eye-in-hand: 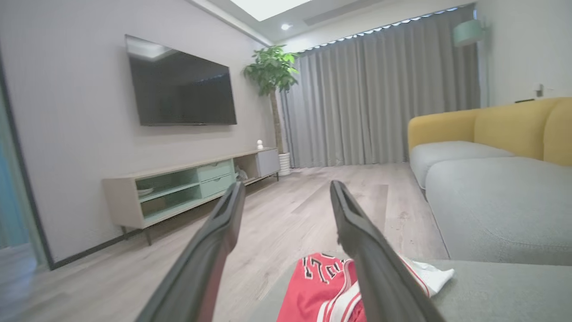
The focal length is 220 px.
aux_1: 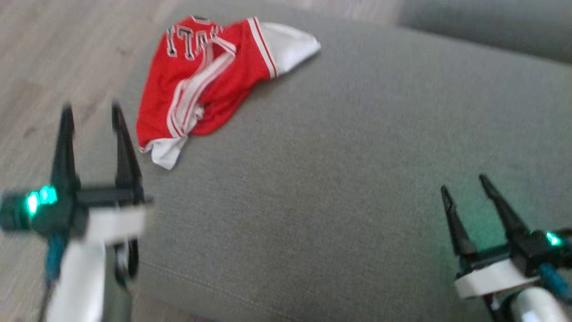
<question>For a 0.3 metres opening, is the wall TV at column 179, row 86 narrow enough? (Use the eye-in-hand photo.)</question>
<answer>nope</answer>
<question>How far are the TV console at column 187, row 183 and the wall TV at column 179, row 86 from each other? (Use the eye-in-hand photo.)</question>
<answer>0.92 metres</answer>
